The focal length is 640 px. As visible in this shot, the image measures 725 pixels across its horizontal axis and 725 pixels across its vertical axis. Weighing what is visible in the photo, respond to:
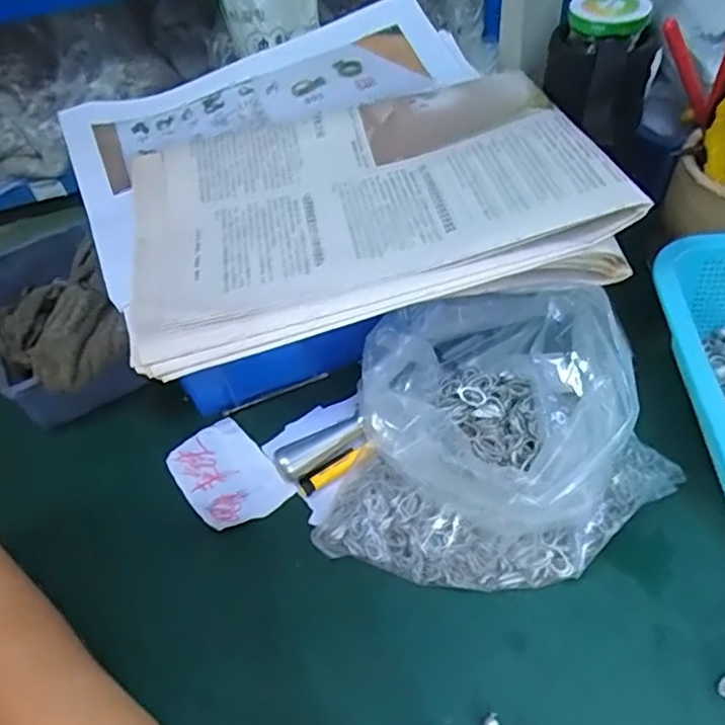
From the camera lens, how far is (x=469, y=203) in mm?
361

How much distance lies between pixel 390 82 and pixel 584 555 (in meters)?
0.35

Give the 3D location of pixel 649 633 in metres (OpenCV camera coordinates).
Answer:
(0.144, 0.136, 0.319)

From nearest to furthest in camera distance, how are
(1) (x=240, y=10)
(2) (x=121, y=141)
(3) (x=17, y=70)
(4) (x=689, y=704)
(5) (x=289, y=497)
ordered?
(4) (x=689, y=704), (5) (x=289, y=497), (2) (x=121, y=141), (1) (x=240, y=10), (3) (x=17, y=70)

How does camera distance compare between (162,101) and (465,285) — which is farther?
(162,101)

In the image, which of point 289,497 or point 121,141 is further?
point 121,141

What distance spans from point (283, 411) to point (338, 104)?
22.4 cm

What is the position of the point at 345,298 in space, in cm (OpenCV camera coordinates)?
(-0.9, -3.4, 33.4)

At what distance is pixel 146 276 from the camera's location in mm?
378

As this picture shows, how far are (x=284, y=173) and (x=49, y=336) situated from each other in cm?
17.8

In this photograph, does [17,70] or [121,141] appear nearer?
[121,141]

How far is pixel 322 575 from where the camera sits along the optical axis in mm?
353

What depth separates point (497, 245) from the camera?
1.102ft

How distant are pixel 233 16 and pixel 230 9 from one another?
0.115 ft

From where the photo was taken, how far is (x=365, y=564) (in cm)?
35.2

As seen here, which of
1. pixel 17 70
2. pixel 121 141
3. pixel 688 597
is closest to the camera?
pixel 688 597

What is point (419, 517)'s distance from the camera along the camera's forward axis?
34.7 centimetres

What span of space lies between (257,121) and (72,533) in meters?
0.31

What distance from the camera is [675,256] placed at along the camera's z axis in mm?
383

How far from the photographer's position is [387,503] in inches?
13.93

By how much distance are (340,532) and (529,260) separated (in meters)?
0.18

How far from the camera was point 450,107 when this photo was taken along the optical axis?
0.45 meters

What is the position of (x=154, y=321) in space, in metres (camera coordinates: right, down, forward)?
(-0.113, -0.022, 0.345)
